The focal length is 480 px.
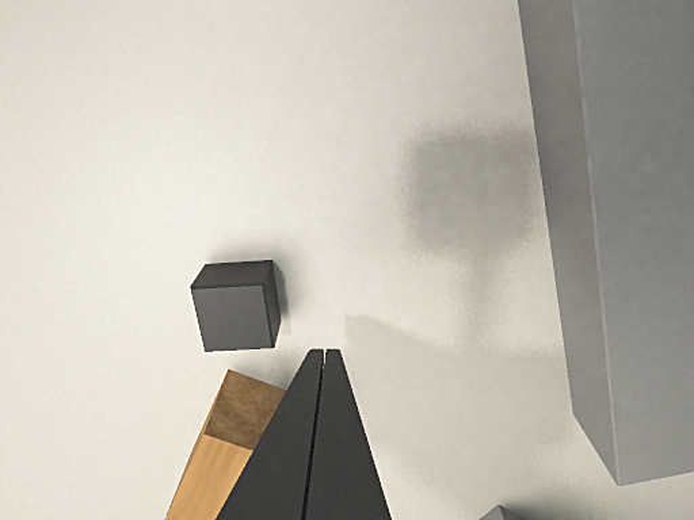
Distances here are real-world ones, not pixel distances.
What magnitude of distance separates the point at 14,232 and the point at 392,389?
0.178m

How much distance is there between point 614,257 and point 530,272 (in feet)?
0.169

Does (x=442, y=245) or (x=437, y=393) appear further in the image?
(x=437, y=393)

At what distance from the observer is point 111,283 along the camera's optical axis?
0.205 metres

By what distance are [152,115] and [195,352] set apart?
0.346ft

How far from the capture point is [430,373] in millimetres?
224

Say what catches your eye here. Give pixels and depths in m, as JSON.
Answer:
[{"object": "box", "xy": [621, 218], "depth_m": 0.147}, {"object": "block", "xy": [236, 305], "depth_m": 0.184}]

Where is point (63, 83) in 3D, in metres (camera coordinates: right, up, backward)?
(-0.103, 0.064, -0.173)

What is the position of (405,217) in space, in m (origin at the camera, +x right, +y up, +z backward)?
(0.024, 0.017, -0.193)

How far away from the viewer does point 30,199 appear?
0.625ft

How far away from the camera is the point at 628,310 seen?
0.525 feet

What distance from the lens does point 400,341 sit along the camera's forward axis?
21.7 cm

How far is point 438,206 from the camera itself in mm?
191

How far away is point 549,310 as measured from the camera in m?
0.210

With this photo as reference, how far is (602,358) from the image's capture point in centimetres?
17.2

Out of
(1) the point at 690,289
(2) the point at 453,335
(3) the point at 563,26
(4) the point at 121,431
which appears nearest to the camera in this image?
(3) the point at 563,26

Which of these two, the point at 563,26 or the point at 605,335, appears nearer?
the point at 563,26

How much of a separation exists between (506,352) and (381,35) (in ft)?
0.478
